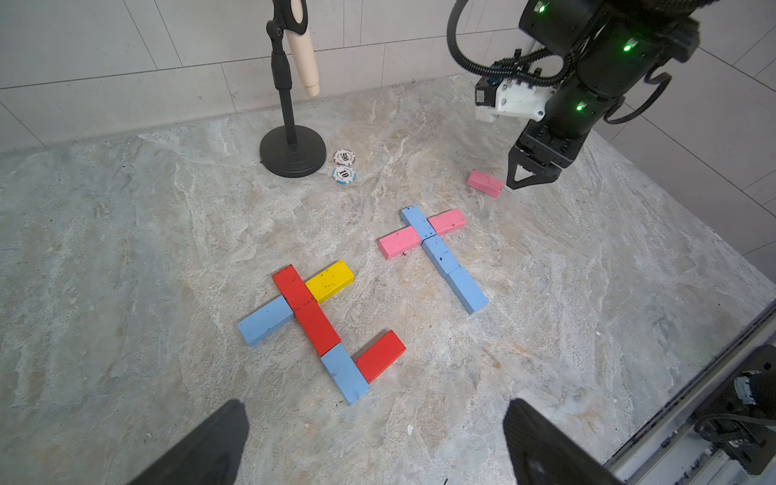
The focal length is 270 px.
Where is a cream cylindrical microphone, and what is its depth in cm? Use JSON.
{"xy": [300, 43], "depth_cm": 37.0}
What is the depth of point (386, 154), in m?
0.518
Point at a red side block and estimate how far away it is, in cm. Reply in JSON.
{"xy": [384, 352], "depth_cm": 32.8}
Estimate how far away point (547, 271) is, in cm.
43.5
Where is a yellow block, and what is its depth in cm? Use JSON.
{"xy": [335, 277], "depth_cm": 36.8}
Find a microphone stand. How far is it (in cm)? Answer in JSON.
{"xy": [292, 148], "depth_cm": 47.0}
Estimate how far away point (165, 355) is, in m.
0.311
